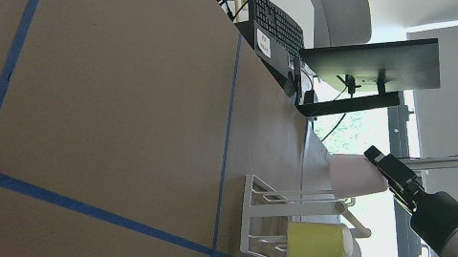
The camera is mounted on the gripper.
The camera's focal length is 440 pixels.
Prompt: I'd like to know the width of the pink cup. Reply in plain English.
Response: The width across the pink cup works out to 3.3 in.

